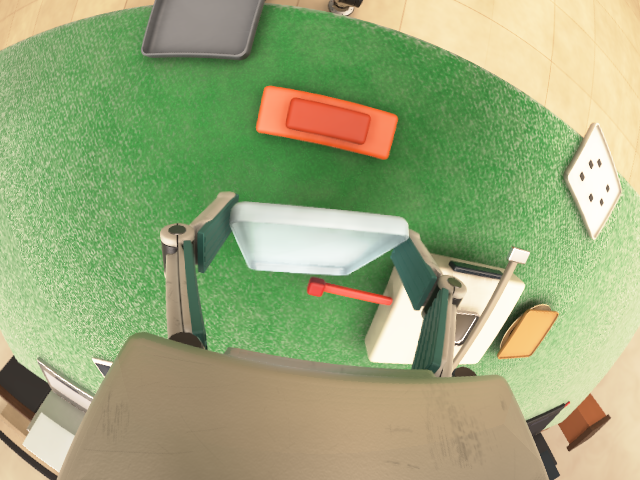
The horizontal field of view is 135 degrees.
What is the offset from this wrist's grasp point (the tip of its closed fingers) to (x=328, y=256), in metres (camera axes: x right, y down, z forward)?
(0.009, 0.020, 0.090)

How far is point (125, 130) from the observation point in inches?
10.07

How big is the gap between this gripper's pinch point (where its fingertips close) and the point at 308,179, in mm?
135

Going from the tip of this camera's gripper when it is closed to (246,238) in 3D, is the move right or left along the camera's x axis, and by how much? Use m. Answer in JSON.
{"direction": "left", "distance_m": 0.057}

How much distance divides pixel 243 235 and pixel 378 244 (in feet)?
0.342

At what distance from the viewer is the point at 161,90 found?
0.242 metres

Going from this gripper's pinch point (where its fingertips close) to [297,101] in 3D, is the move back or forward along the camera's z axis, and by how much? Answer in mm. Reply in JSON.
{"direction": "forward", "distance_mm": 59}

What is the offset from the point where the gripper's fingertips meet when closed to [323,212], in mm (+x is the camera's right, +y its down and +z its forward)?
(3, -11, -20)

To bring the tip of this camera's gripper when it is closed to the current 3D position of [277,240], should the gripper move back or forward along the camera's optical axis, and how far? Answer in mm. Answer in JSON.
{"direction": "forward", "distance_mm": 42}

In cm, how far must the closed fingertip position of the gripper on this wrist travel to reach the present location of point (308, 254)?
8.7

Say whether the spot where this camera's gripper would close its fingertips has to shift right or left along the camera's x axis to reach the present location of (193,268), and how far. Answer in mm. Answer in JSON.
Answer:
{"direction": "left", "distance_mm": 48}

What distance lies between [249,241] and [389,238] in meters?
0.112

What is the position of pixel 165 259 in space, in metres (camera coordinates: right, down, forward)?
(-0.072, 0.009, 0.113)

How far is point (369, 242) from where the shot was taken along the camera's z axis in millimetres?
211

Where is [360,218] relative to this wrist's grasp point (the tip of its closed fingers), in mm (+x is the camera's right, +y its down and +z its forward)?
(24, -8, -17)

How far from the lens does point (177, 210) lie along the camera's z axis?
0.300 metres

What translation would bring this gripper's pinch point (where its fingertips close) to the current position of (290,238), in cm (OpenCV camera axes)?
(-2.2, 0.3, 3.5)

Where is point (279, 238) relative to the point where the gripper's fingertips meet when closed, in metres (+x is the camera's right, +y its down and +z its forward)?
(-0.030, 0.003, 0.036)

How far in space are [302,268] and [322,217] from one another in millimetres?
158

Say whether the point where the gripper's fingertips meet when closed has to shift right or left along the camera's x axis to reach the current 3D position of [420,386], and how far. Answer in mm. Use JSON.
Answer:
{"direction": "right", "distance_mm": 23}
